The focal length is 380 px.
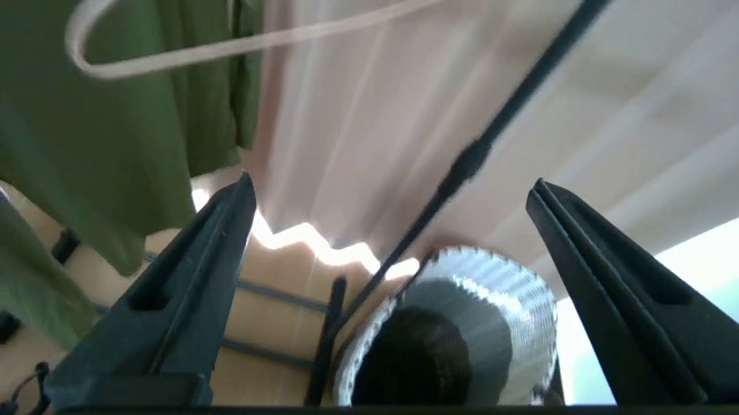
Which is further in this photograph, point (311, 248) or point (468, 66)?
point (311, 248)

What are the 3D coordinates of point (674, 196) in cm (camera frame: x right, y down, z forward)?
(68.8, -2.9, 82.7)

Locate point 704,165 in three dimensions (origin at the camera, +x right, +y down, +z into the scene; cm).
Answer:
(68.7, -9.0, 75.2)

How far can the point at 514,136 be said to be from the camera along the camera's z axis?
0.748 metres

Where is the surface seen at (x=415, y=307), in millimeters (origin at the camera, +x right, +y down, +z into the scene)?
(123, 252, 965)

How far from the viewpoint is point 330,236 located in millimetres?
1102

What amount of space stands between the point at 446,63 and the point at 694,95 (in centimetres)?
44.1

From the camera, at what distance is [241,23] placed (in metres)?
0.577

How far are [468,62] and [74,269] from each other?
97.2 cm

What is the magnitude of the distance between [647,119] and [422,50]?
1.494 feet

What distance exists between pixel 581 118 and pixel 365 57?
0.422 meters

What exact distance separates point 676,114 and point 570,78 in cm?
23.0

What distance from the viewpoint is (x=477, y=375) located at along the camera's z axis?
35.56 inches

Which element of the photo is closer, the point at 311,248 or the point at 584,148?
the point at 584,148

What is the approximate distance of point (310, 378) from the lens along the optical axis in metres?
0.942

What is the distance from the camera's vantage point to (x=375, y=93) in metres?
0.686

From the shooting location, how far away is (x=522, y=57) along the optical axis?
60.0 centimetres

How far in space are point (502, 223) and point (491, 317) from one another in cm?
25.5

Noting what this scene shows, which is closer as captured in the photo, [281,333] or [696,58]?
[696,58]

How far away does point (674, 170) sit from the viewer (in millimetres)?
789

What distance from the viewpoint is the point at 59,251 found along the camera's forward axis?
34.63 inches
